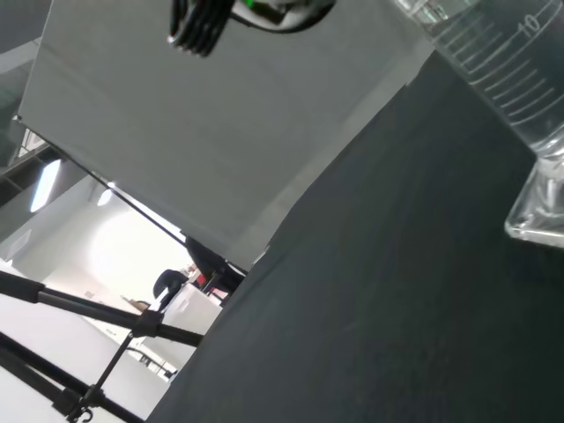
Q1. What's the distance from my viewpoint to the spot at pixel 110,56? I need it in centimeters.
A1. 197.2 centimeters.

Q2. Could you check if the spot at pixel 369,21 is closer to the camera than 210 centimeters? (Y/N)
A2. Y.

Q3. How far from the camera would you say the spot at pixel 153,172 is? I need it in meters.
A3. 2.411 meters.

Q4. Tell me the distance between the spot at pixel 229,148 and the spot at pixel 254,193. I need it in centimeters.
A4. 25.8 centimeters.

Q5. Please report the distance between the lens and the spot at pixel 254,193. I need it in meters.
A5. 2.337 meters.

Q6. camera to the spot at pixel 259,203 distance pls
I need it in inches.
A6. 93.6 inches.

